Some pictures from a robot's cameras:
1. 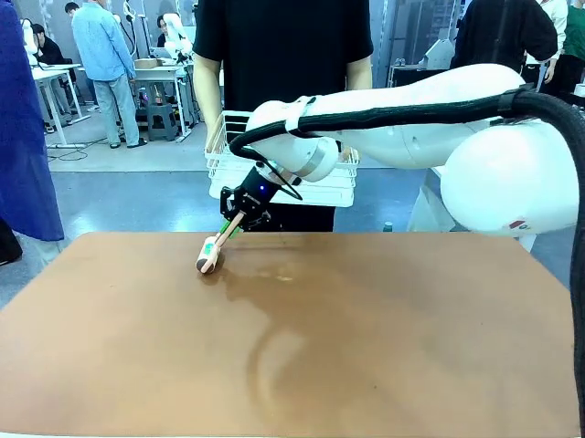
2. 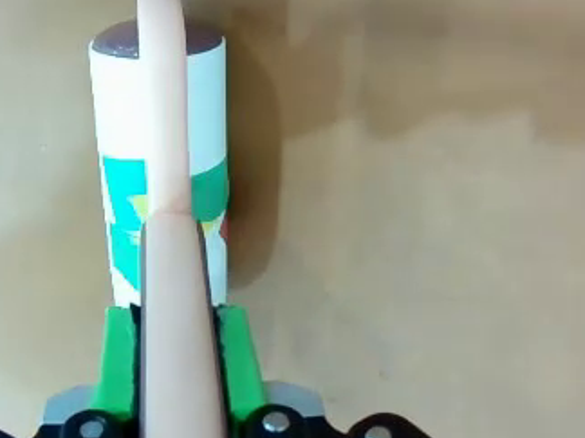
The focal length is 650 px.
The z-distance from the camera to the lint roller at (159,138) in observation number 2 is 0.17m.
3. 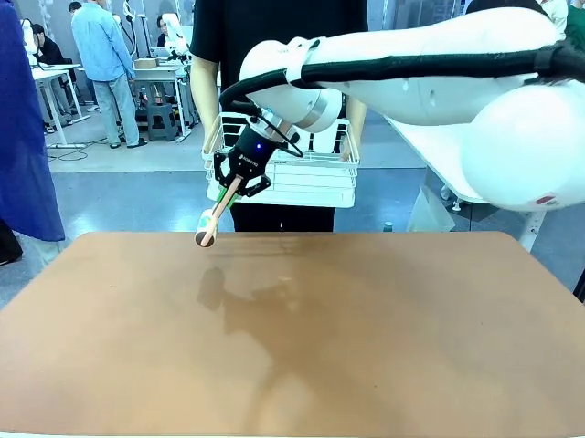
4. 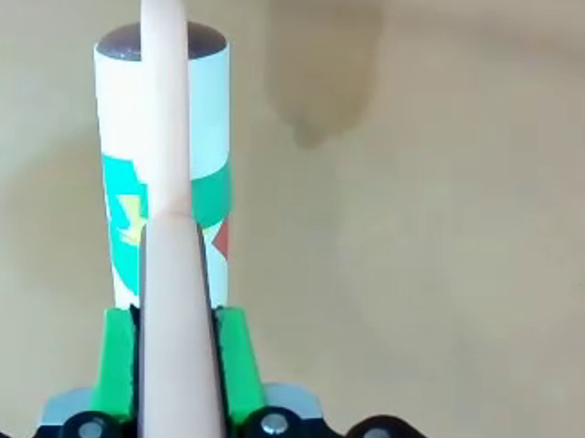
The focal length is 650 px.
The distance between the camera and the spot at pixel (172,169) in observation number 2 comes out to 0.17m.
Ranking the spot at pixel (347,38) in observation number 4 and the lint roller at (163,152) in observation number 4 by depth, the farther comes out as the spot at pixel (347,38) in observation number 4.
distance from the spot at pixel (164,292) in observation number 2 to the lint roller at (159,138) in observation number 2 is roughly 0.05m
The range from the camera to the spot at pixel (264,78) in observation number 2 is 0.21m.
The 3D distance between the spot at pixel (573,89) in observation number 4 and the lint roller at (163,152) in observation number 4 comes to 0.18m.
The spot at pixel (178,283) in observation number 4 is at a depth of 0.14m.
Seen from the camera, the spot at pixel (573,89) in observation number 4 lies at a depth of 0.25m.
